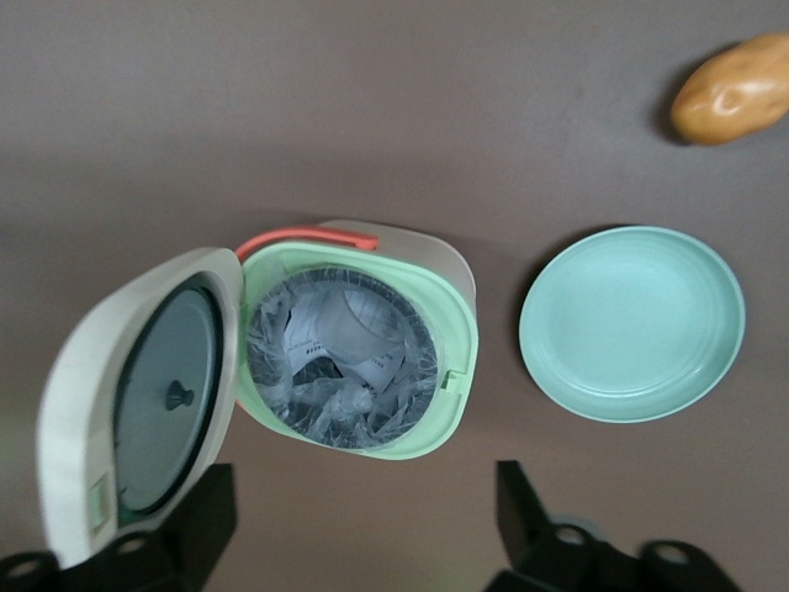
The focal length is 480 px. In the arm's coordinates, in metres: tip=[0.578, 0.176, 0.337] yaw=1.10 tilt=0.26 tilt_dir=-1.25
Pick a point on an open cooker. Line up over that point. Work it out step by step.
Open cooker: pixel (450, 307)
Going straight down, the gripper lands at: (434, 297)
Gap right in the picture ≈ 0.010 m
Gap up in the picture ≈ -0.007 m
Picture right, in the arm's axes = (cos(yaw), sin(yaw)) = (cos(1.10), sin(1.10)) = (0.454, 0.891)
Picture up, in the arm's axes = (-sin(yaw), cos(yaw)) = (-0.891, 0.454)
Move = gap right · picture right + gap up · picture up = 0.010 · (0.454, 0.891) + (-0.007) · (-0.891, 0.454) = (0.011, 0.006) m
New position = tip + move = (0.578, 0.176) + (0.011, 0.006) = (0.589, 0.182) m
Distance to move = √(0.011² + 0.006²) = 0.013 m
Lined up before moving (within 0.02 m)? 0.013 < 0.02, so yes
